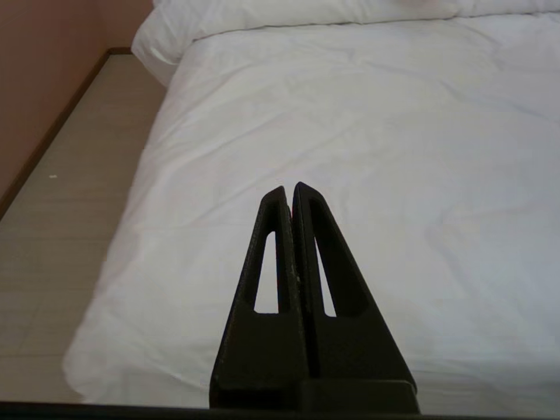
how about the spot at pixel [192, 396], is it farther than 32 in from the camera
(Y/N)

N

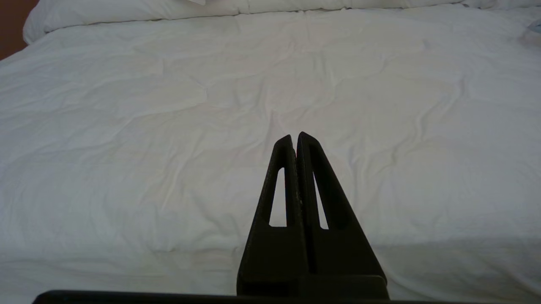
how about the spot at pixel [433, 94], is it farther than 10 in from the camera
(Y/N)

Y

